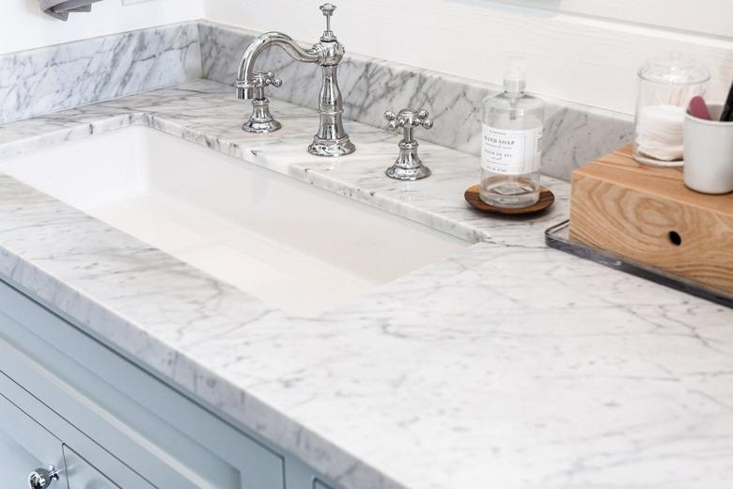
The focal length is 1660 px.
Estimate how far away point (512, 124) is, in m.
2.04
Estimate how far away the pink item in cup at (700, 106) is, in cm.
185.5
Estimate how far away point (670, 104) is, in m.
1.93
